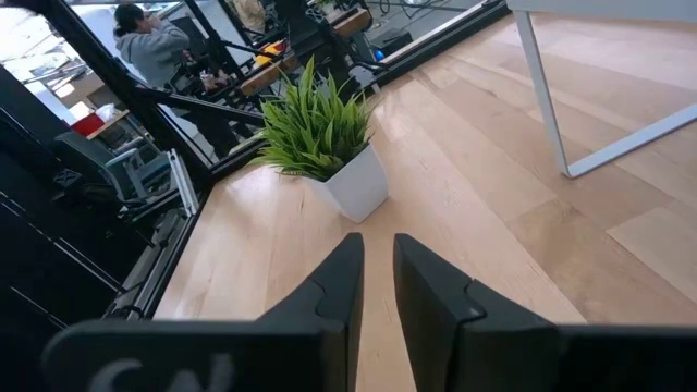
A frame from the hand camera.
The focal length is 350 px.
(1) What is the distance between the surface at <528, 181> and the surface at <596, 221>, measured point to point? Roughly is fine. Answer in a sentence.
Solution: I get 7 centimeters.
(2) Tell me: the surface at <255, 260> or the surface at <528, 181>, which is nearer the camera? Answer in a sentence.
Solution: It looks like the surface at <528, 181> is nearer.
(3) Between the surface at <261, 314> and the surface at <171, 280>, what's closest to the camera? Answer in a sentence.
Solution: The surface at <261, 314> is the nearer one.
(4) For the surface at <596, 221> and the surface at <626, 299>, which is farther from the camera? Answer in a sentence.
Solution: It would be the surface at <596, 221>.
(5) Depth of the surface at <297, 246> from the viewer? Roughly is fine. Tell me briefly.
Solution: Looks like 42 centimeters.
(6) Roughly how far is the surface at <297, 246> from the surface at <171, 280> in the actual scene? Roughly is fine. Tell me briefly.
Solution: About 24 centimeters.
